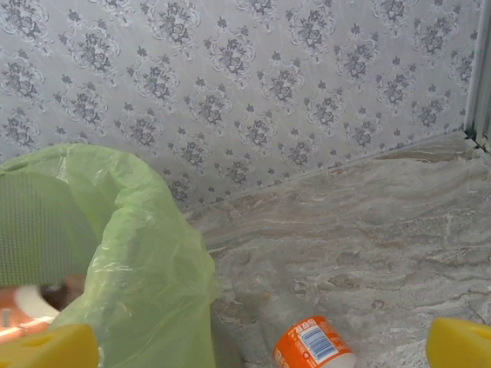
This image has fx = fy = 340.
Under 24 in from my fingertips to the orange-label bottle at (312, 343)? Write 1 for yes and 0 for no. 1
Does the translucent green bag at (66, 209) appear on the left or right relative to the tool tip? Left.
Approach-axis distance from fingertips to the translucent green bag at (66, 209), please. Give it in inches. About 8.5 in.
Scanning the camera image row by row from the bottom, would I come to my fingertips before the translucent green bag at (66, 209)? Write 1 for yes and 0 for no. 1.
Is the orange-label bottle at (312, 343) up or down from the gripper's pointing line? Down.
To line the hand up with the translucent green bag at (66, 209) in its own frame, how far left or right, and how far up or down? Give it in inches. Left 7.0 in, down 2.5 in.
